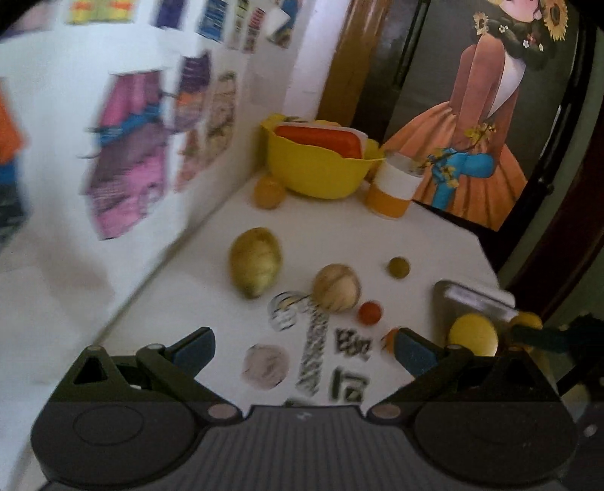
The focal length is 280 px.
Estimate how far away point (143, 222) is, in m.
0.189
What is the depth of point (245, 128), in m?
0.356
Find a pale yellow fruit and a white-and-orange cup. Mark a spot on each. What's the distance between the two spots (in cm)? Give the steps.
Pale yellow fruit: pixel (255, 254), depth ≈ 24.6 cm
White-and-orange cup: pixel (393, 188), depth ≈ 44.3 cm
Difference in the image plane ≈ 22.5 cm
Depth difference = 44.3 - 24.6 = 19.7 cm
Total distance = sqrt(difference in the image plane^2 + depth difference^2) = sqrt(22.5^2 + 19.7^2) = 29.9 cm
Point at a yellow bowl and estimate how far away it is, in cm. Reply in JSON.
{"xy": [307, 169], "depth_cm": 39.7}
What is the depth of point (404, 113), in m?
0.685
